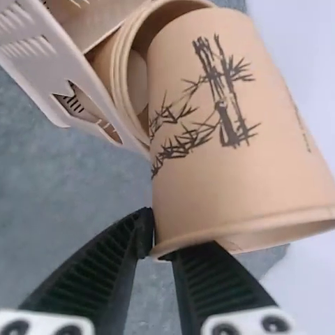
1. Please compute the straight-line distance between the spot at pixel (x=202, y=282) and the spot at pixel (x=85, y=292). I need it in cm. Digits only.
3.2
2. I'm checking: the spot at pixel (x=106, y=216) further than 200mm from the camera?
yep
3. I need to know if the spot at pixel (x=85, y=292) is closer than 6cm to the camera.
nope
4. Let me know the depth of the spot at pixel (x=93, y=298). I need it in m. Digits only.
0.085
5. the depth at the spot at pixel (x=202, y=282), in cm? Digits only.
9.1
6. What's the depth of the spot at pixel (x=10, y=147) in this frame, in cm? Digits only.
27.2
